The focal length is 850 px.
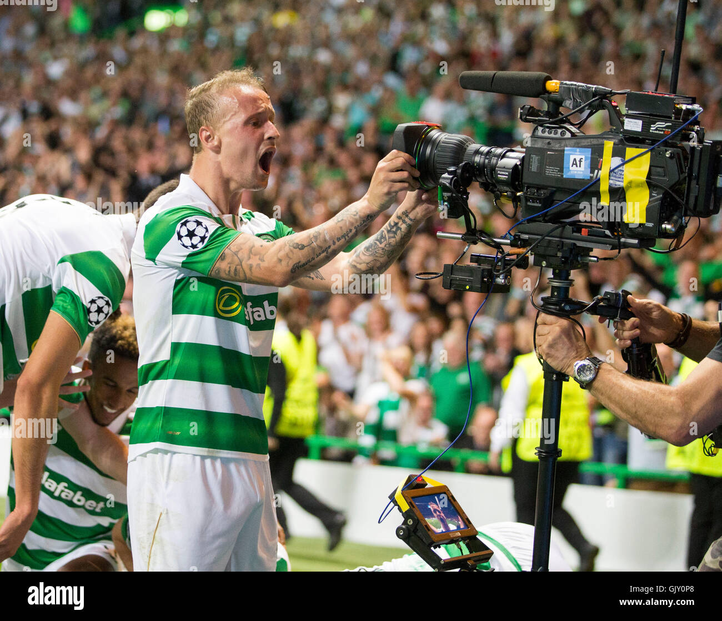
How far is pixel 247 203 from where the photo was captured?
9664mm

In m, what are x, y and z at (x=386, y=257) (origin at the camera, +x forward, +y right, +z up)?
(2.82, 0.09, 0.18)

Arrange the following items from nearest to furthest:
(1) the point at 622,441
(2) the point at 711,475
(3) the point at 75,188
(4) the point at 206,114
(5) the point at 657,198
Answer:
1. (5) the point at 657,198
2. (4) the point at 206,114
3. (2) the point at 711,475
4. (1) the point at 622,441
5. (3) the point at 75,188

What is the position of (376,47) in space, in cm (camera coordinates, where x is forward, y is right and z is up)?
(1034, 19, 319)

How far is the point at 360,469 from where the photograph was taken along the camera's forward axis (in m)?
6.45

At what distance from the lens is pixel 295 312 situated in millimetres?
7293

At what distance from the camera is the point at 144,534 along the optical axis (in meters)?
2.62

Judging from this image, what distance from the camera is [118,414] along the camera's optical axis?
3613 millimetres

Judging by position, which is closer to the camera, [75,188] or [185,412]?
[185,412]

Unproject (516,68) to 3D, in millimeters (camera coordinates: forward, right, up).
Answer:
(8898, 1623, 2523)

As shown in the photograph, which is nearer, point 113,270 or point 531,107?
point 531,107

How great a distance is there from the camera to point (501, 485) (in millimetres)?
5922

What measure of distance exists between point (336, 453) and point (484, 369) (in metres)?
1.41

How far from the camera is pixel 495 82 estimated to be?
2.70 meters

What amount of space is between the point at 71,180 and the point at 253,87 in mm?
8884

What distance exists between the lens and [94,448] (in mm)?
3477

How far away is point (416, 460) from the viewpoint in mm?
6340

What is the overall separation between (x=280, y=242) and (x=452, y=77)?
724 cm

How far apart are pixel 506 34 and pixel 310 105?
249cm

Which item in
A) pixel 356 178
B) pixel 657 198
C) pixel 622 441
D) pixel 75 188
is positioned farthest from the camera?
pixel 75 188

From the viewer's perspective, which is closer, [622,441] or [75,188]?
[622,441]

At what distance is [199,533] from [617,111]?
1745 mm
